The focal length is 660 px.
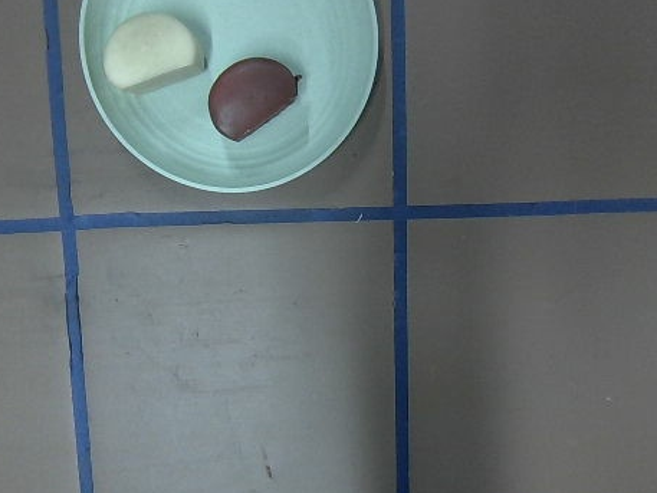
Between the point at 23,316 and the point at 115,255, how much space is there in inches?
3.27

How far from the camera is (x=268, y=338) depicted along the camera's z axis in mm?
497

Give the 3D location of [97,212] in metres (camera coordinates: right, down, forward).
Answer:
(-0.168, -0.025, 0.486)

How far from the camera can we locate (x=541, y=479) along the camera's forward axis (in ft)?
1.68

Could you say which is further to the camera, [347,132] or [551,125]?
[551,125]

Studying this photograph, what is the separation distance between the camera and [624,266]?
0.50 m

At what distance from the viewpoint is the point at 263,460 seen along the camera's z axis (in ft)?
1.65

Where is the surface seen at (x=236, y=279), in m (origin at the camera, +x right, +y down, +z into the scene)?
(-0.068, 0.025, 0.493)

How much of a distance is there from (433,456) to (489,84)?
283mm

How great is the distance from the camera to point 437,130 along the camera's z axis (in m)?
0.49

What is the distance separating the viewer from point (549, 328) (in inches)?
19.77

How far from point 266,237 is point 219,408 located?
13.5cm

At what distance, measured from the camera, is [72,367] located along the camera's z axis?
494mm

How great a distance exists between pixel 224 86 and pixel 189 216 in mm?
101

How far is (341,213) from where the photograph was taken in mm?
491

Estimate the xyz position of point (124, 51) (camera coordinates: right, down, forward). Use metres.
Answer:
(-0.133, -0.127, 0.439)

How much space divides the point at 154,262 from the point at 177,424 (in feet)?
0.41

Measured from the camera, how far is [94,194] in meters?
0.48

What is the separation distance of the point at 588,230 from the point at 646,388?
0.13 meters

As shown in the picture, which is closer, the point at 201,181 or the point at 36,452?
the point at 201,181

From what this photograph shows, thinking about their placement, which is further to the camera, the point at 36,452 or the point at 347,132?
the point at 36,452
